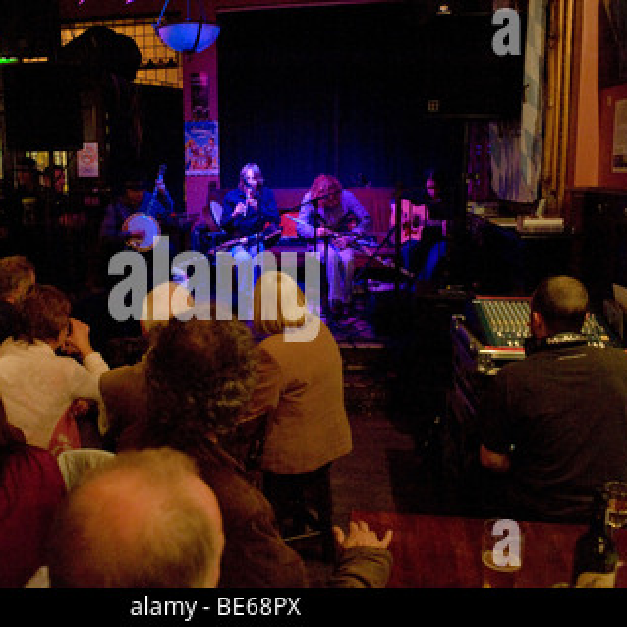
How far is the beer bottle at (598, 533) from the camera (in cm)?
158.1
